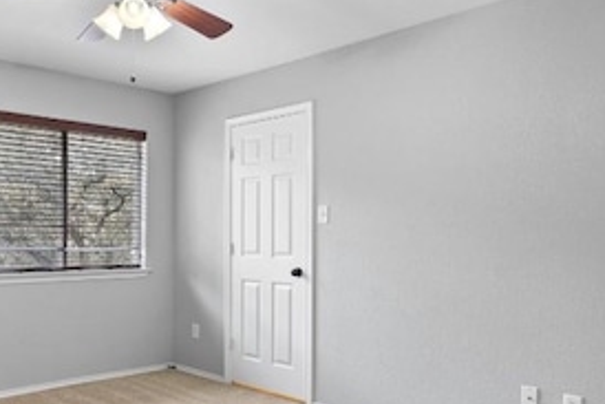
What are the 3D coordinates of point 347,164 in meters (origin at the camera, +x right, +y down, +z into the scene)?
(0.25, -0.23, 4.26)

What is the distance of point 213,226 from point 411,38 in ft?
6.62

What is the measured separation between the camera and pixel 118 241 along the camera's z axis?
192 inches

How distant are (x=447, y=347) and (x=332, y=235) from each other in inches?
40.0

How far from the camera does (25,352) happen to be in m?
4.09

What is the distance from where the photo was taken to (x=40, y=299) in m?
4.22

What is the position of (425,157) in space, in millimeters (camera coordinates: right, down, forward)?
(662, -242, 3935)

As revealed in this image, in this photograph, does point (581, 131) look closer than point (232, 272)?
Yes

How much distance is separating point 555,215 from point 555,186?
14 centimetres

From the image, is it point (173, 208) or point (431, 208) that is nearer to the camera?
point (431, 208)

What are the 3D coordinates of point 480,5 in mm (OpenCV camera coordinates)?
(886, -1034, 3747)

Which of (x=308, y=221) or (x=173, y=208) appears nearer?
(x=308, y=221)

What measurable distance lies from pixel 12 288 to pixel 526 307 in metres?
3.20

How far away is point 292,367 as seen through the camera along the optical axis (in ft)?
14.5

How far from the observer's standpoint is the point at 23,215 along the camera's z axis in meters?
4.20

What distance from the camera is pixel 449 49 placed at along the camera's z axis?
12.7ft

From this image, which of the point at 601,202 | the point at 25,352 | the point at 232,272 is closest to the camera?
the point at 601,202

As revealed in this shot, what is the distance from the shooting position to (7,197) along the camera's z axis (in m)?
4.10

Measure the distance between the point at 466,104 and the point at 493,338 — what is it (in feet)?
4.22

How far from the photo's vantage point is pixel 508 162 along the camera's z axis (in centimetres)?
364

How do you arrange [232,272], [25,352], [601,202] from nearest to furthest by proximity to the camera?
[601,202] → [25,352] → [232,272]

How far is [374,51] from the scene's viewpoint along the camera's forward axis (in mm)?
4172

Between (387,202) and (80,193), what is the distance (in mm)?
2270
